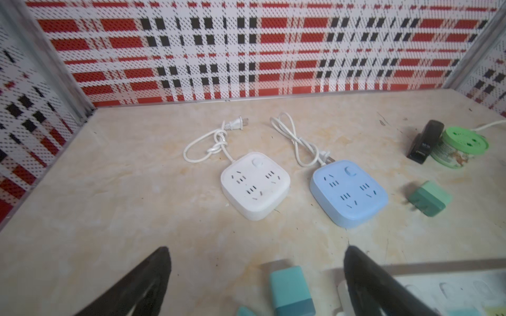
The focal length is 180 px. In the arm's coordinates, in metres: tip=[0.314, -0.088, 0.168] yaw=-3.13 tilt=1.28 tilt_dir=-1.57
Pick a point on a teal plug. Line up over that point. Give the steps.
Teal plug: pixel (431, 199)
Going straight down, the gripper lands at: (252, 313)
Gap right in the picture: about 0.285 m
Gap up in the picture: about 0.127 m
Picture right, in the arm's axes = (cos(yaw), sin(yaw)) = (cos(-3.13), sin(-3.13)) = (-1.000, -0.012)
Picture up, in the arm's axes = (-sin(yaw), cos(yaw)) = (0.012, -1.000)
Move = gap right * picture right + gap up * picture up = 0.285 * (-1.000, -0.012) + 0.127 * (0.012, -1.000) = (-0.283, -0.130) m
Target = tip + move = (0.314, -0.088) + (-0.283, -0.130) = (0.031, -0.218) m
Length of the move = sqrt((-0.283)^2 + (-0.130)^2) = 0.311 m
Lined up to begin with (within 0.02 m)? 0.311 >= 0.02, so no
